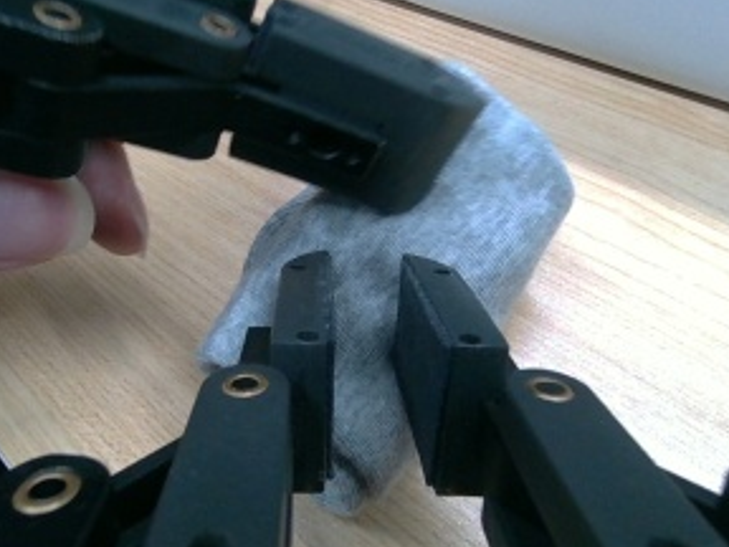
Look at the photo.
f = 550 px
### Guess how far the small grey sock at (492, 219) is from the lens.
About 100 mm

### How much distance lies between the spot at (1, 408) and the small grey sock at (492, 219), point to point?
About 120 mm

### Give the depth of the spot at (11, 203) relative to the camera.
About 75 mm

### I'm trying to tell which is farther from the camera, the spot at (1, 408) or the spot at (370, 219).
The spot at (1, 408)

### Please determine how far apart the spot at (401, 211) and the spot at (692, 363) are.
About 77 mm

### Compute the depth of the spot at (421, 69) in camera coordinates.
About 93 mm

